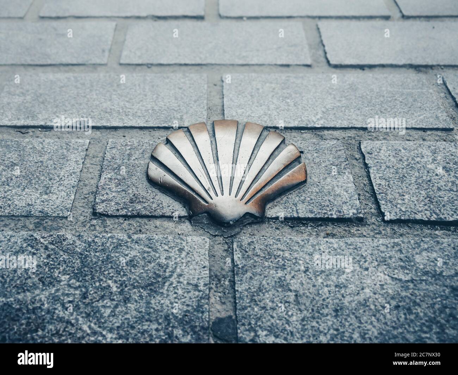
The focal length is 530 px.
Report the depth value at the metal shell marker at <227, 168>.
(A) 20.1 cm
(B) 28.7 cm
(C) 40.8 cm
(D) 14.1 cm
(C) 40.8 cm
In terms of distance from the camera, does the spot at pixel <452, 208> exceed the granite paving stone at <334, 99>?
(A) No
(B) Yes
(A) No
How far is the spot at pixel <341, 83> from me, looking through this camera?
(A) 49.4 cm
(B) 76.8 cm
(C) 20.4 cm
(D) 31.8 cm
(A) 49.4 cm
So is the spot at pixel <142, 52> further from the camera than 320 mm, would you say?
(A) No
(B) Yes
(B) Yes
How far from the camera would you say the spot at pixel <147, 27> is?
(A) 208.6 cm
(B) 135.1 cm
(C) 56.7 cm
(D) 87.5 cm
(C) 56.7 cm
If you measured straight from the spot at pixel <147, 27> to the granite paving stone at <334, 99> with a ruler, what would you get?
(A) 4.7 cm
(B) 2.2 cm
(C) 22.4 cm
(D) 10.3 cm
(C) 22.4 cm
